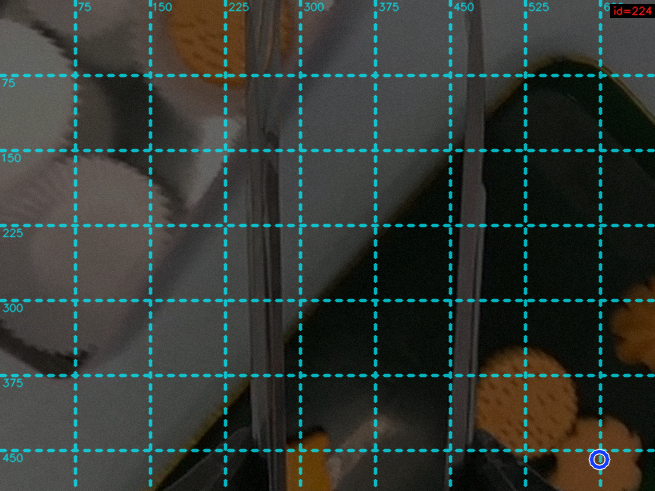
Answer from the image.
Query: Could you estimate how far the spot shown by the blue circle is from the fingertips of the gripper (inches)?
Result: 8.4 in from the fingertips.
